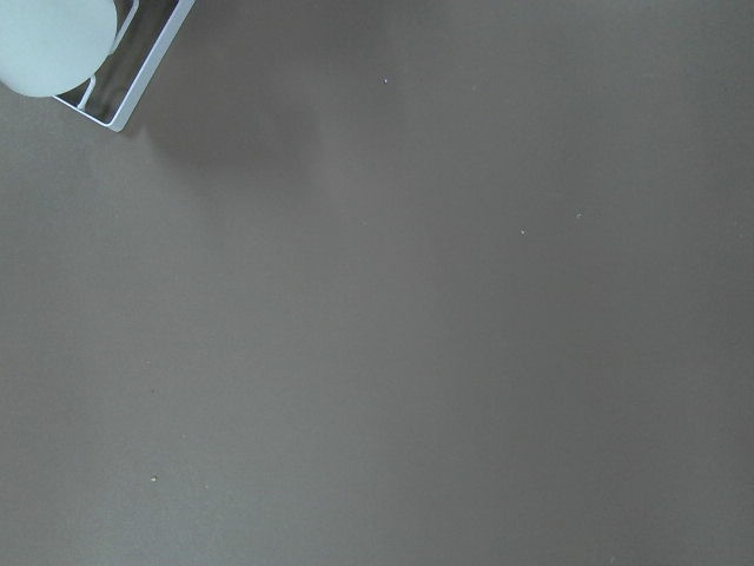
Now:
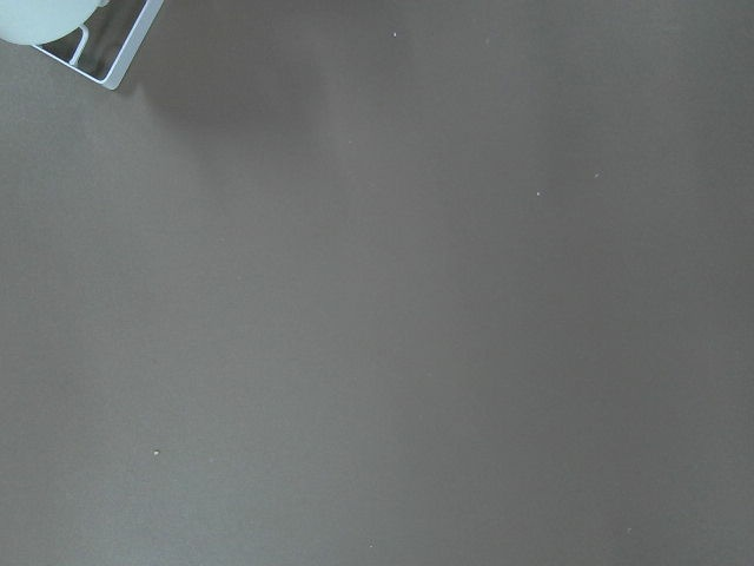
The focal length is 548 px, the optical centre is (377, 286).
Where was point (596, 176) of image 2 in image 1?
[578, 215]
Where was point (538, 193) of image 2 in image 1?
[522, 232]
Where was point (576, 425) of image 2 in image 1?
[560, 455]
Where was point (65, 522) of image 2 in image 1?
[64, 547]
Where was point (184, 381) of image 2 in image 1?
[181, 410]
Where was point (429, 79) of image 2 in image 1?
[418, 123]
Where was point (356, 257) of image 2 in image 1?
[348, 292]
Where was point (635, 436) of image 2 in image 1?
[617, 466]
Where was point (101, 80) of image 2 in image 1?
[108, 123]
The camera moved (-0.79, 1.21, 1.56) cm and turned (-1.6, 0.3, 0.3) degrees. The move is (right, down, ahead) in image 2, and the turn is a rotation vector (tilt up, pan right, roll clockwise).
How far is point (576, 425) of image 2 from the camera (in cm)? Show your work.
Same point in image 1: (560, 455)
Lens distortion: small
With the camera's turn undone = (560, 455) rotated by (1.6, -0.3, -0.3) degrees = (556, 437)
Disparity in x = 556 - 576 = -20 px
Pixels from centre = 556 - 377 = 179 px
Depth = (focal length * move right - pixels from centre * move ahead) / disparity = (548 * (-0.79) - 179 * 1.56) / (-20) = (-432.92 - 279.24) / (-20) = -712.16 / (-20) = 35.6 cm
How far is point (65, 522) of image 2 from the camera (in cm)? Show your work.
Same point in image 1: (64, 547)
Lens distortion: small
With the camera's turn undone = (64, 547) rotated by (1.6, -0.3, -0.3) degrees = (66, 531)
Disparity in y = 531 - 522 = 9 px, too small to triangulate
Depth ≈ 37.5 cm
